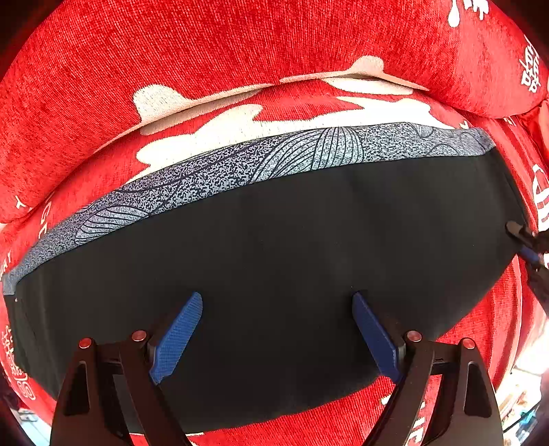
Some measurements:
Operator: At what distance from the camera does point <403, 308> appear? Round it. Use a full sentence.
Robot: Measured from the camera, point <403, 308> is 4in away.
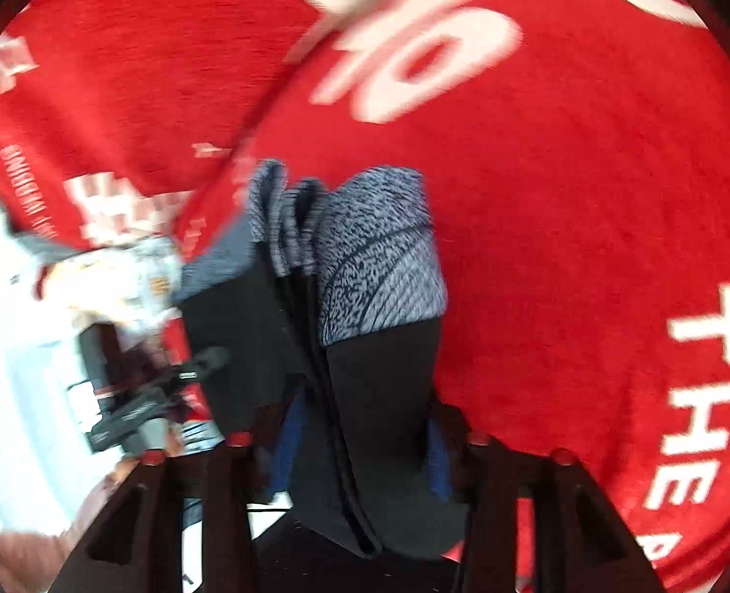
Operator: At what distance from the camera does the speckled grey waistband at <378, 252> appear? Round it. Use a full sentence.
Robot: Measured from the camera, the speckled grey waistband at <378, 252> is 4in away.
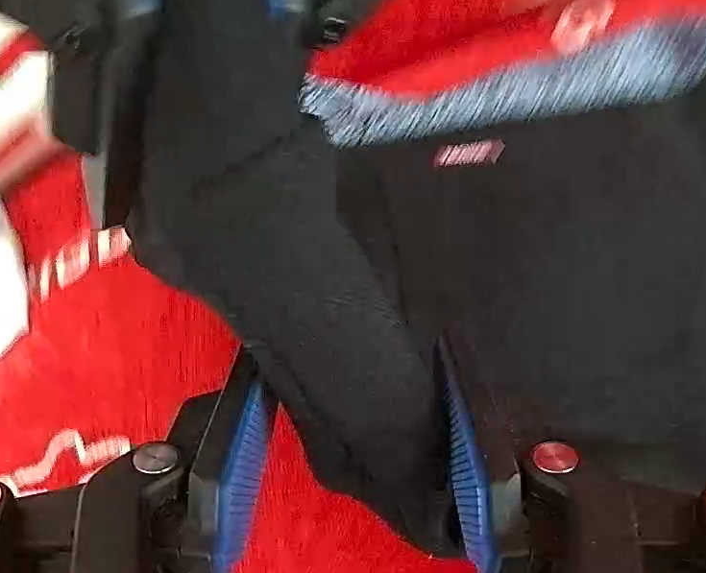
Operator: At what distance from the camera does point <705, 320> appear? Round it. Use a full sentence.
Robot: Measured from the camera, point <705, 320> is 7in away.
